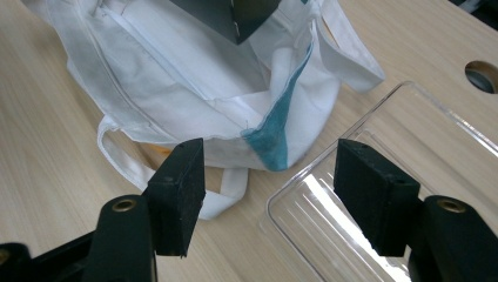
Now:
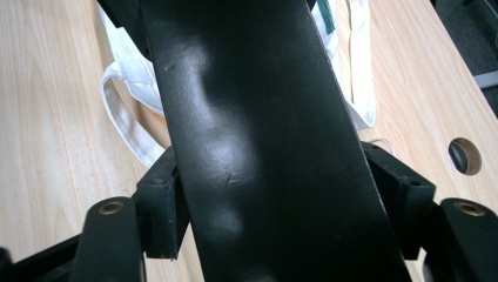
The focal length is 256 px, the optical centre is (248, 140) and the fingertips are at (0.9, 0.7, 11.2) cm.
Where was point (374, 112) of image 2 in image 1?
[378, 67]
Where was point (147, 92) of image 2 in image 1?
[147, 132]
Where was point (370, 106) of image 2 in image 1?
[372, 63]
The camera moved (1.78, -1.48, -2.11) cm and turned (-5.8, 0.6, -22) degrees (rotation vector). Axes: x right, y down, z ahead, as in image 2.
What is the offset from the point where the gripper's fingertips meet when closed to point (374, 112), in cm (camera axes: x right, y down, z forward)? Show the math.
In image 1: (378, 67)
Lens distortion: small
With the camera's turn undone = (378, 67) rotated by (5.8, -0.6, 22) degrees = (401, 95)
Shift in x = 401 − 374 = 27 px
Pixels from centre = 401 − 248 = 153 px
Depth = (focal length × move right − pixels from centre × move ahead) ÷ shift = (256 × 1.78 − 153 × (-2.11)) ÷ 27 = (455.68 − (-322.83)) ÷ 27 = 778.51 ÷ 27 = 28.8 cm
Right of the camera = (x − centre x) × depth ÷ focal length = (374 − 248) × 28.8 ÷ 256 = 14.2 cm
Down from the camera = (y − centre y) × depth ÷ focal length = (112 − 140) × 28.8 ÷ 256 = -3.1 cm
From the fingertips = (right, down, depth) − fingertips = (14.2, -3.1, 28.8) − (0.9, 0.7, 11.2) = (13.3, -3.8, 17.6) cm
Is that point where the fingertips would close? no
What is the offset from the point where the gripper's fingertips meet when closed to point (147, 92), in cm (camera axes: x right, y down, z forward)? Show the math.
In image 1: (147, 132)
Lens distortion: small
With the camera's turn undone = (147, 132) rotated by (5.8, -0.6, 22) degrees = (158, 68)
Shift in y = 68 − 92 = -24 px
Pixels from centre = 68 − 140 = -72 px
Depth = (focal length × move down − pixels from centre × move ahead) ÷ shift = (256 × (-1.48) − (-72) × (-2.11)) ÷ (-24) = (-378.88 − 151.92) ÷ (-24) = -530.8 ÷ (-24) = 22.1 cm
Right of the camera = (x − centre x) × depth ÷ focal length = (147 − 248) × 22.1 ÷ 256 = -8.7 cm
Down from the camera = (y − centre y) × depth ÷ focal length = (92 − 140) × 22.1 ÷ 256 = -4.1 cm
From the fingertips = (right, down, depth) − fingertips = (-8.7, -4.1, 22.1) − (0.9, 0.7, 11.2) = (-9.6, -4.8, 10.9) cm
Is that point where the fingertips would close? no
